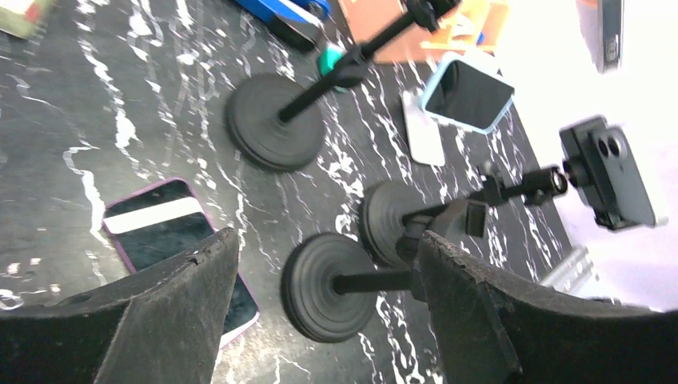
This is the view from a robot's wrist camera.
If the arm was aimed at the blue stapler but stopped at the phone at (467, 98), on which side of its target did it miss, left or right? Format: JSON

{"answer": "right"}

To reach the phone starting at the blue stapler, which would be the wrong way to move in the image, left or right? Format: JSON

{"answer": "left"}

